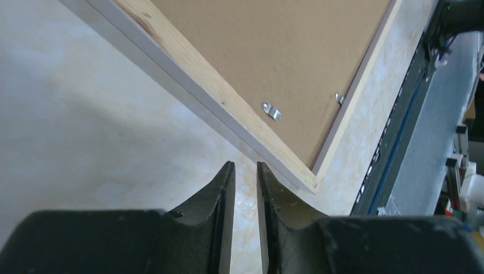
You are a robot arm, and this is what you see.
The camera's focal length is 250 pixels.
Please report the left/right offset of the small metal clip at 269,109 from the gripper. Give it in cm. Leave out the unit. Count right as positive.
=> 2.0
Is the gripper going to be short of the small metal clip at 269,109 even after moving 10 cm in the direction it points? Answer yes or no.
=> no
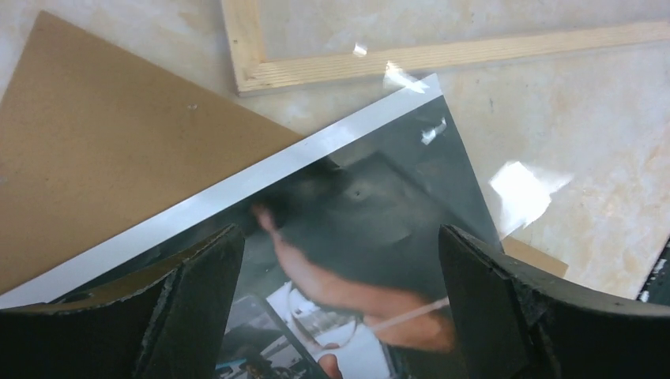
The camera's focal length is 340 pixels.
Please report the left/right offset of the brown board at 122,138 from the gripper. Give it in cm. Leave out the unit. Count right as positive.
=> -13.0
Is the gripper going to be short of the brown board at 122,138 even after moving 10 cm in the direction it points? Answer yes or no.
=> no
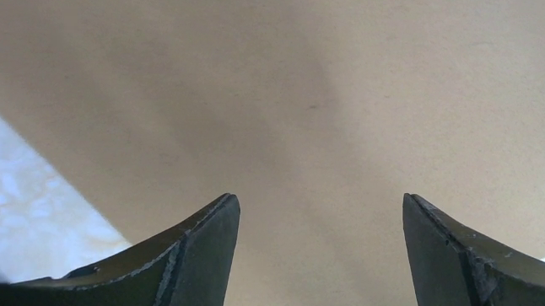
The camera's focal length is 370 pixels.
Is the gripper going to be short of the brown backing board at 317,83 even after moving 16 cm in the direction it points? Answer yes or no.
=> no
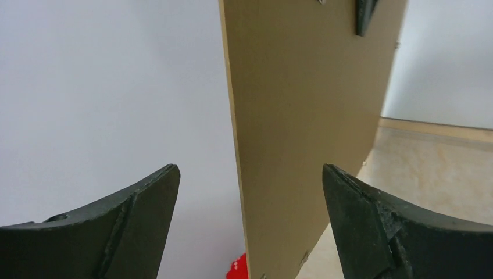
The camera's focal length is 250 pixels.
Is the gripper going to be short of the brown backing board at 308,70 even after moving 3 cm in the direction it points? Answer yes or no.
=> yes
